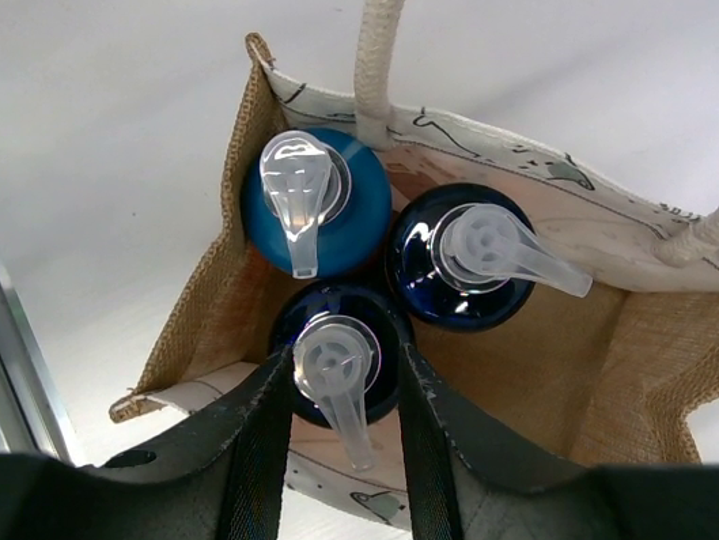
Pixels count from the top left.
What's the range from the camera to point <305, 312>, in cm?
~18.5 centimeters
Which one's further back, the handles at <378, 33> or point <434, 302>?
point <434, 302>
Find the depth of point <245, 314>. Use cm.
~25.3 centimeters
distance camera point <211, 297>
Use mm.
~189 millimeters
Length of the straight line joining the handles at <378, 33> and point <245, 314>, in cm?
~15.2 centimeters
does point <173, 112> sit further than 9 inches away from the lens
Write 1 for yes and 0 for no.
1
